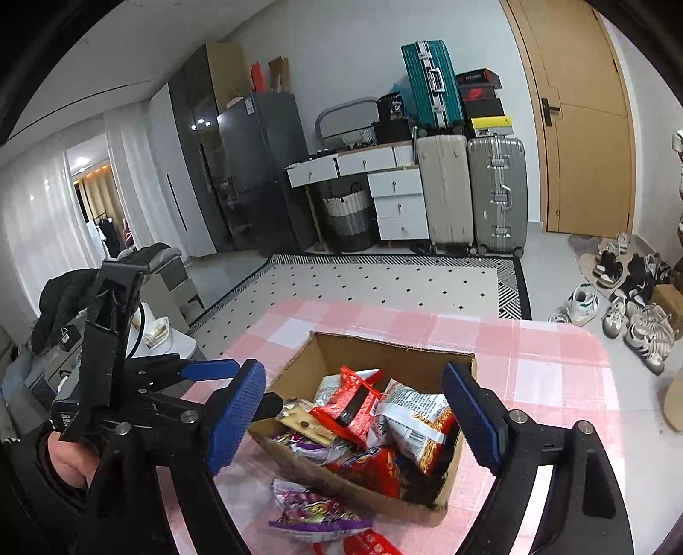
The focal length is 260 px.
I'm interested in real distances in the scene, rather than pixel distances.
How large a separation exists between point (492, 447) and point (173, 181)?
4.033m

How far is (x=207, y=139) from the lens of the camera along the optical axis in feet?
7.443

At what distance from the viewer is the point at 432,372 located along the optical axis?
11.48 inches

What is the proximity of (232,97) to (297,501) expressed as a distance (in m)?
3.141

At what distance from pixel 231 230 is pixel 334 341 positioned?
10.258 feet

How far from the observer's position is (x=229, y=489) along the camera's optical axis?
26.4cm

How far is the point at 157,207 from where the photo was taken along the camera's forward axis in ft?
9.341

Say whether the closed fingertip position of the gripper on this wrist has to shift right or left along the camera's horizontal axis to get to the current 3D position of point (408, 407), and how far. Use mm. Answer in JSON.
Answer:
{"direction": "right", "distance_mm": 52}

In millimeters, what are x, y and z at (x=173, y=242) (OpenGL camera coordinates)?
(-2683, 780, -3193)

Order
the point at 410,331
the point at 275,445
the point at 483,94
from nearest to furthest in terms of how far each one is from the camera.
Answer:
1. the point at 275,445
2. the point at 410,331
3. the point at 483,94

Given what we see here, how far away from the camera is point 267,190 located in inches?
87.56

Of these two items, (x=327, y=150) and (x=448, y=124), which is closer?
(x=448, y=124)

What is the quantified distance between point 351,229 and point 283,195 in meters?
0.711

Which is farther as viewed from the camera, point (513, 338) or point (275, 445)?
point (513, 338)

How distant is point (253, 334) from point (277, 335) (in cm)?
6.8

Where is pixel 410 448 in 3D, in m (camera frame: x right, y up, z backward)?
(0.054, -0.143, -0.211)

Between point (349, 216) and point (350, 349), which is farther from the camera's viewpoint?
point (349, 216)

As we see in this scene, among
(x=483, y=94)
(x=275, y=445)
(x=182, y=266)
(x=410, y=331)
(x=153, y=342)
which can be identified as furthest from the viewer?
(x=182, y=266)

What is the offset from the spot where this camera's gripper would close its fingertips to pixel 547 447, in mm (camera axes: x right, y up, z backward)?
(64, -15, 71)

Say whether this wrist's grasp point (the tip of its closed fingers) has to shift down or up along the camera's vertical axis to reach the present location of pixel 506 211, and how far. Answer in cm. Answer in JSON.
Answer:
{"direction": "up", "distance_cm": 60.4}

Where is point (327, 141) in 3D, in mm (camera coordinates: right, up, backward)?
(-248, 1455, -2168)

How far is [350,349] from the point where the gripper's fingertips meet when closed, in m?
0.208

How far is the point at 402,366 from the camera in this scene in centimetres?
30.8

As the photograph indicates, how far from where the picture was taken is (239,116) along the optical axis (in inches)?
72.87

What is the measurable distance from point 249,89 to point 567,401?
10.699ft

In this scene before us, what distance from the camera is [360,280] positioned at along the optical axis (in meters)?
1.805

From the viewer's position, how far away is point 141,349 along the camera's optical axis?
0.641 meters
